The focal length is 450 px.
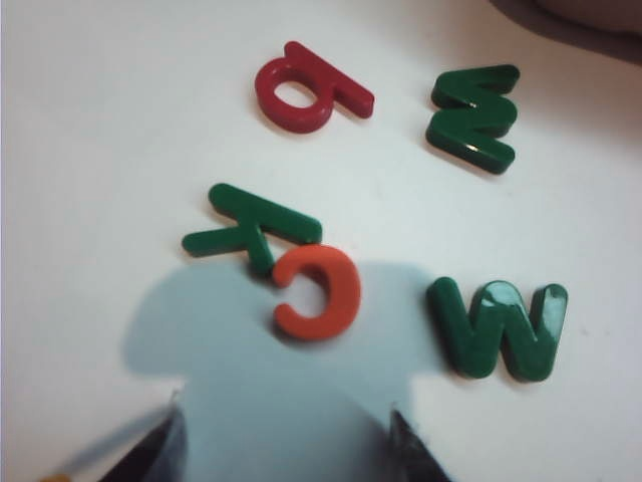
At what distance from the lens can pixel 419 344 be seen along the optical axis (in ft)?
0.37

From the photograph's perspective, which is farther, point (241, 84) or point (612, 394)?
point (241, 84)

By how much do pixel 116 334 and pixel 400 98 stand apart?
100 mm

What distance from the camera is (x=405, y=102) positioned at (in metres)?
0.13

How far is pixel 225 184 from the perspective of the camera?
12.0 cm

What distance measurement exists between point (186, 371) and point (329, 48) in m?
0.10

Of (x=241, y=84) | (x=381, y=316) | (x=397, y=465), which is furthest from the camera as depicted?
(x=241, y=84)

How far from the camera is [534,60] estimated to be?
5.50 inches

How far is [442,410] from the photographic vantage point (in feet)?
0.35

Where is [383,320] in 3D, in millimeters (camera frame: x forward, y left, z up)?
(114, -14, -20)

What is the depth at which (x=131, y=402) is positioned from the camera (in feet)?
0.35

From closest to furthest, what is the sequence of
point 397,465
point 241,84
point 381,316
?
point 397,465
point 381,316
point 241,84

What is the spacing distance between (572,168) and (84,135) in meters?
0.14

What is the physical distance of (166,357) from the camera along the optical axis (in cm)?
11.0

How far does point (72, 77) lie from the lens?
0.14 meters

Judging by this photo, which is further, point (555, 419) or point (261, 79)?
point (261, 79)

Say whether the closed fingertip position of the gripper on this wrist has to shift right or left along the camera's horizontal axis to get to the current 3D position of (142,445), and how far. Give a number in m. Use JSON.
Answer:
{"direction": "left", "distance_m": 0.024}

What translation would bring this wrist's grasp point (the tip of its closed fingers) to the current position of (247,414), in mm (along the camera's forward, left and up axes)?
(11, 10, -3)

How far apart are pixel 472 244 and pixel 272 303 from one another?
2.15 inches

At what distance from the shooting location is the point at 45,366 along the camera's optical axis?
0.358 feet

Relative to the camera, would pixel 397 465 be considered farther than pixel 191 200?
No

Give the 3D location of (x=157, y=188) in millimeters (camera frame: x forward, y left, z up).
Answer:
(124, 46, 14)

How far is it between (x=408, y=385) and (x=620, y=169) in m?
0.09

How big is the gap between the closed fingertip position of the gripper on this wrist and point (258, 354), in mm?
19

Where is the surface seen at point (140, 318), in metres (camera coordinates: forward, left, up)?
(0.113, 0.046, -0.020)

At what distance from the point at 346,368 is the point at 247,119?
0.244 ft
